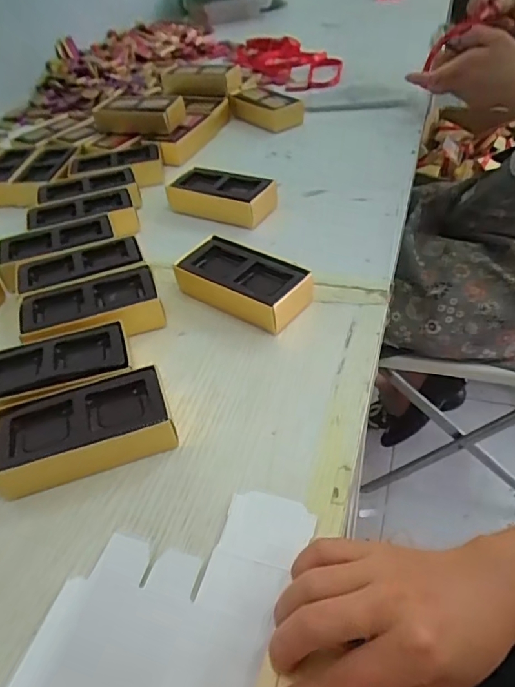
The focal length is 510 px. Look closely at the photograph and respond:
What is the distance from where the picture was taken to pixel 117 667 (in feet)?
0.840

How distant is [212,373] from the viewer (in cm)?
40.2

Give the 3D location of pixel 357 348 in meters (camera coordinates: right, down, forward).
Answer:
(0.079, 0.004, 0.406)

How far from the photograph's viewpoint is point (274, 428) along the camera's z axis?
357 mm

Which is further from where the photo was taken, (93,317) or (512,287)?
(512,287)

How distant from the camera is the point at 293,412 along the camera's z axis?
1.203 ft

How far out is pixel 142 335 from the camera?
1.432ft

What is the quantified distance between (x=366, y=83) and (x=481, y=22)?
0.232m

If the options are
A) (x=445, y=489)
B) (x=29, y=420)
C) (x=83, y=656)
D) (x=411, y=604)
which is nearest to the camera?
(x=411, y=604)

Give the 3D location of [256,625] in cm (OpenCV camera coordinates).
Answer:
(-0.1, 14.6, 26.6)

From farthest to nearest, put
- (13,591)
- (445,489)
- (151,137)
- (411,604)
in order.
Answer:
(445,489) > (151,137) > (13,591) > (411,604)

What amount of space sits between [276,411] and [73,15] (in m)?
1.441

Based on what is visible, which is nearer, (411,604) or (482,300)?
(411,604)

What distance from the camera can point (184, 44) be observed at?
3.657ft

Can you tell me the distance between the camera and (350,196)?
0.577 metres

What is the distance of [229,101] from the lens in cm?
79.0

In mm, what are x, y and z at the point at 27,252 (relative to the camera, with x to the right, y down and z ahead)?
(-230, -91, 515)

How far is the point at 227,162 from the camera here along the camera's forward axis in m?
0.707

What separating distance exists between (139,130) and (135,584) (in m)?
0.601

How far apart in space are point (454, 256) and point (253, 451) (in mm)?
550

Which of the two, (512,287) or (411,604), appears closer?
(411,604)

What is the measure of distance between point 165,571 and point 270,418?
124 millimetres

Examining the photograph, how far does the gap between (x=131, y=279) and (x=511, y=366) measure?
0.598 metres
